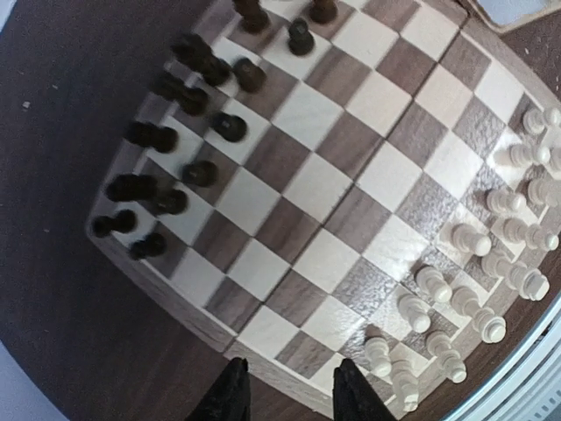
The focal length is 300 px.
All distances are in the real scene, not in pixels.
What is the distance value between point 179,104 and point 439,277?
0.182 metres

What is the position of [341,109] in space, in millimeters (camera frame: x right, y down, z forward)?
(30, -62, 158)

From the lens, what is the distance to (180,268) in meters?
0.185

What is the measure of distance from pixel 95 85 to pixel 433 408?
1.346 feet

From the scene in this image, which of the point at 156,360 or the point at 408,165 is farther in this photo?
the point at 156,360

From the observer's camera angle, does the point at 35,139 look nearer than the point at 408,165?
No

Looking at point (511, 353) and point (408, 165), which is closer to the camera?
point (408, 165)

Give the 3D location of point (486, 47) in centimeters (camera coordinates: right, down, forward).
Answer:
(12.6, -11.0, 13.8)

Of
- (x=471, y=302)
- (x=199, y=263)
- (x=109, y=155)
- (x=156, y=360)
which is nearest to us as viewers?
(x=471, y=302)

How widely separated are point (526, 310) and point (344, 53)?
0.239 meters

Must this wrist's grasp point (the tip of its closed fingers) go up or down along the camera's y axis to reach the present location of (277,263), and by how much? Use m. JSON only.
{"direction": "up", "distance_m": 0.027}

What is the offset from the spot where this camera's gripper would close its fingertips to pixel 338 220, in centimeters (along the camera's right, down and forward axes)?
(2.8, -5.2, 7.4)

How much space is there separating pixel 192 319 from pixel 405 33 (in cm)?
23.1

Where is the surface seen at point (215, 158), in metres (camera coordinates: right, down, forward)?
(-0.044, -0.037, 0.172)

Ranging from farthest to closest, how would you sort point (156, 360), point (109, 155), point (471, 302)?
point (156, 360), point (109, 155), point (471, 302)

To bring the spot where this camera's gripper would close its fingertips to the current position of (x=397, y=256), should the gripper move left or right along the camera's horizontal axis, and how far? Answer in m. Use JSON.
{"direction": "right", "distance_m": 0.063}

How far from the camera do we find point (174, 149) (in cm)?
17.5

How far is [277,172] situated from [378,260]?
7.8cm

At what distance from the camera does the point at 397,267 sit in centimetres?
16.6

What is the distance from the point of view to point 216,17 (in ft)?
0.523

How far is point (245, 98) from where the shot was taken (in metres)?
0.165

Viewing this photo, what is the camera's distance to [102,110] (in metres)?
0.205

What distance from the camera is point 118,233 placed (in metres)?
0.189

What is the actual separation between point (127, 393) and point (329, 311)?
245 millimetres

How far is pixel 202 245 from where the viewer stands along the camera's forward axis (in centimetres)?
18.0

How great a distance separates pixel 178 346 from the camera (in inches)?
8.84

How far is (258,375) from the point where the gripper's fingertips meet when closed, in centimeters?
11.4
